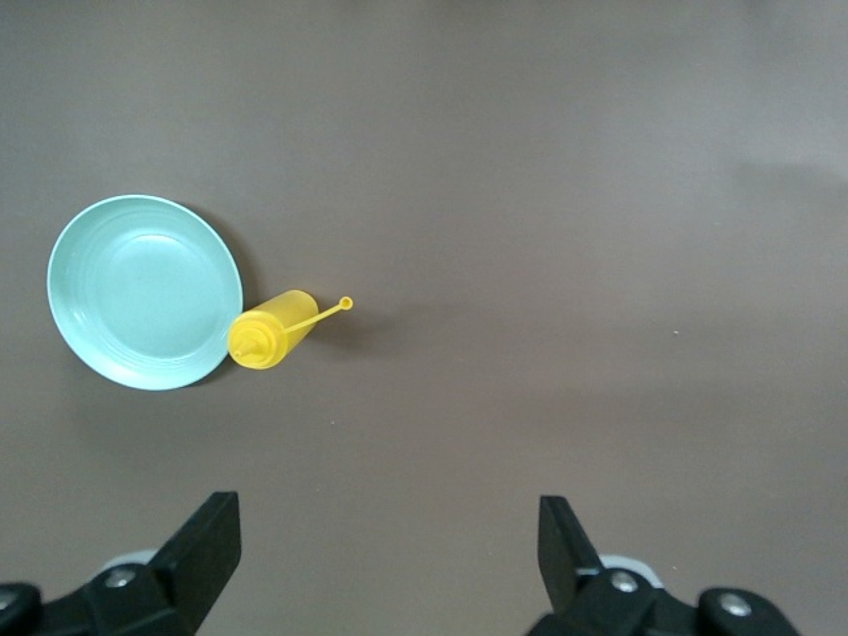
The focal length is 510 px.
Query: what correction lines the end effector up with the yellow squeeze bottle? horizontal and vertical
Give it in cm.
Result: 10.9 left and 2.4 up
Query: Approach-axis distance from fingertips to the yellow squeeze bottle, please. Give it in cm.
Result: 23.3
